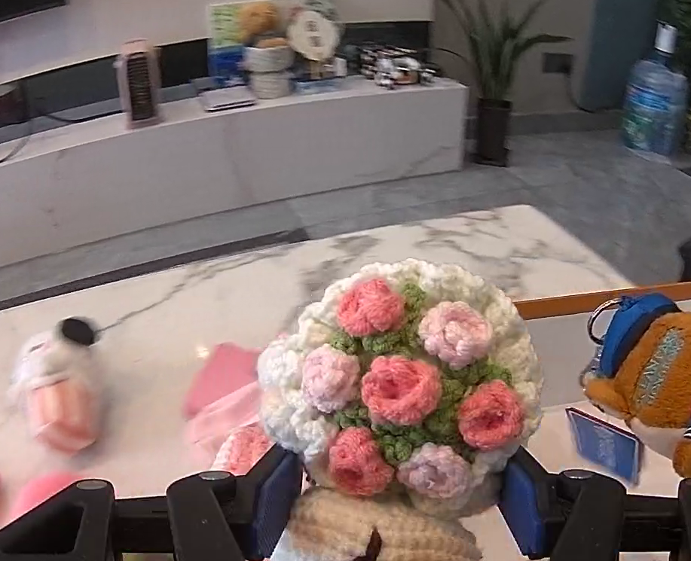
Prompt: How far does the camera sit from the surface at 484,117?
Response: 191.6 cm

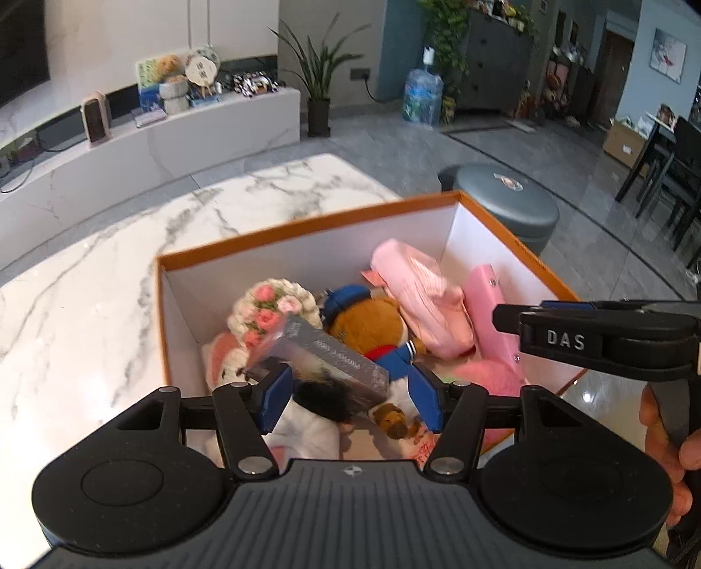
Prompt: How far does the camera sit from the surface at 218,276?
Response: 25.6 cm

